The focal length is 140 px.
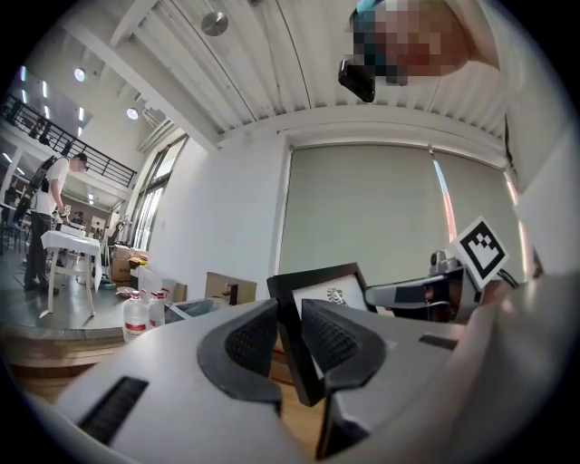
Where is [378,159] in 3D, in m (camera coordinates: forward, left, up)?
(1.282, -0.996, 0.824)

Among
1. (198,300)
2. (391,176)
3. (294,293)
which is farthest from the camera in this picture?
(391,176)

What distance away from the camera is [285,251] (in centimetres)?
131.7

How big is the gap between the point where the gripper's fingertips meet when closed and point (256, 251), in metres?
1.123

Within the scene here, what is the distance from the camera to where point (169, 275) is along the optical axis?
1.522 m

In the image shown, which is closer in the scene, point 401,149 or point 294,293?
point 294,293

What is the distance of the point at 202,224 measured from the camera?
58.74 inches

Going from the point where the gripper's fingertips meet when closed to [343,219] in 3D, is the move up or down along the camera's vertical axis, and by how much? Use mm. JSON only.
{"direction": "up", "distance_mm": 168}

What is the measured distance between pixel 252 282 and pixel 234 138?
1863 millimetres

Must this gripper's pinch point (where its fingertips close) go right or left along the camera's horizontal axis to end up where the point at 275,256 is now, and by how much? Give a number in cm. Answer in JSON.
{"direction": "left", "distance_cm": 14.3}

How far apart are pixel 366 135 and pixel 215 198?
1.968m

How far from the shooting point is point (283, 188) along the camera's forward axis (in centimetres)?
137.6

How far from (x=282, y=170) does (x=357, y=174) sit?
2.628 feet

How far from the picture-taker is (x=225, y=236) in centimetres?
133.0

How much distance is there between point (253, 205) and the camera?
1.315m

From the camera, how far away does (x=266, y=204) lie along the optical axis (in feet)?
4.162

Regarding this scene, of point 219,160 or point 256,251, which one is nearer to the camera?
point 256,251

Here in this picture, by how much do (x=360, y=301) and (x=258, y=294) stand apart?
3.548ft

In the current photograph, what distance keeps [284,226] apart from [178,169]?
256.4cm

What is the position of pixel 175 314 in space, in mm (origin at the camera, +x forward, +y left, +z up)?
(629, 718, -521)

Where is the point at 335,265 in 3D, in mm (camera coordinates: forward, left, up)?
(1164, -406, -296)

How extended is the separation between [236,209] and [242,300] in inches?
35.04

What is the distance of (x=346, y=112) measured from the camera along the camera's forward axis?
3.974 ft

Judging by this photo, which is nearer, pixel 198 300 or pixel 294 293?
pixel 294 293

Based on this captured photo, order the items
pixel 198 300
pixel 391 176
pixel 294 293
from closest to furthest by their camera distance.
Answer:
pixel 294 293, pixel 198 300, pixel 391 176

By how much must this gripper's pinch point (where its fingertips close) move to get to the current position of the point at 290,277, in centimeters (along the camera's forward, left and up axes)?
(1.1, 0.8, 1.2)

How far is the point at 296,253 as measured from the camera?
1283 millimetres
